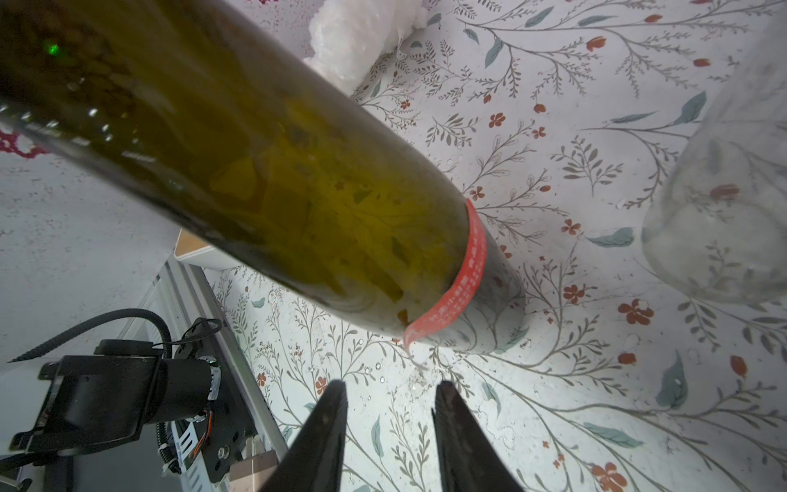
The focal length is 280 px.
The forward offset of the thin curled pink-red label from the gripper's fingertips along the gripper's axis is 2.9 cm.
The gripper is lined up with the thin curled pink-red label once it moves 2.2 cm right and 1.0 cm up.
The sideways and vertical offset from the gripper's axis to the bottle located at (209, 105) is 4.0 cm left and 8.6 cm up.
